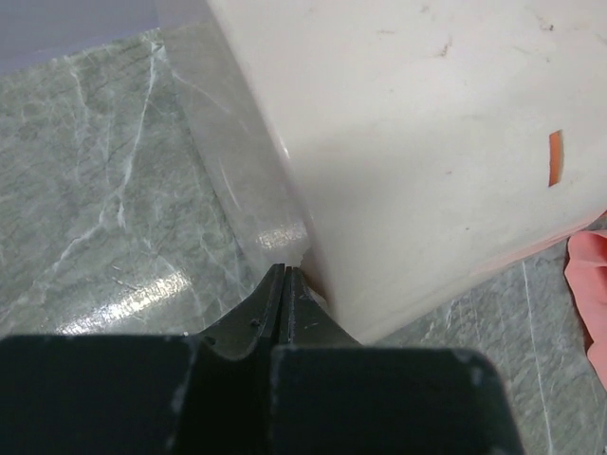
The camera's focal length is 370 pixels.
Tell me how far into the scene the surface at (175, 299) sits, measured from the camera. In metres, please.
about 0.330 m
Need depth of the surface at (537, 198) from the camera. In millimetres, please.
about 150 mm
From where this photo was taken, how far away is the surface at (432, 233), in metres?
about 0.133 m
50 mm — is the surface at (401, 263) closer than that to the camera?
no
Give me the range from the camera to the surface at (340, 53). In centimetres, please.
about 11.6 cm
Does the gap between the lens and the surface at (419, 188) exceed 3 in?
yes
